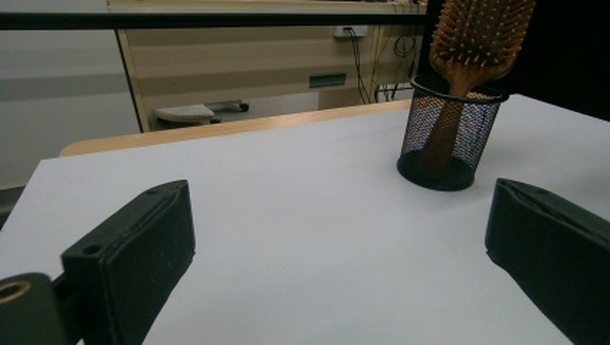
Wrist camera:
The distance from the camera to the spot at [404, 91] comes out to 183.9 cm.
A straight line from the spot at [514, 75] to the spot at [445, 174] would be 110.8 cm long.
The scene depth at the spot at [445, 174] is 31.3 cm.
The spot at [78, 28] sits 84.2 cm from the camera.
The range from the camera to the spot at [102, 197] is 29.0 cm.
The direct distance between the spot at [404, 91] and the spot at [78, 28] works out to 156.5 cm.
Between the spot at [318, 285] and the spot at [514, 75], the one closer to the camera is the spot at [318, 285].
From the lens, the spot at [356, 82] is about 169.6 cm away.
